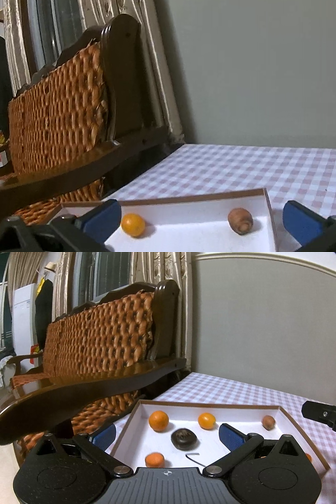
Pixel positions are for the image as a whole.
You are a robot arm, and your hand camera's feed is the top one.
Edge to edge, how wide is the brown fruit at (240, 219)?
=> 0.029 meters
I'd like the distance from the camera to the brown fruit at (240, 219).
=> 0.285 meters
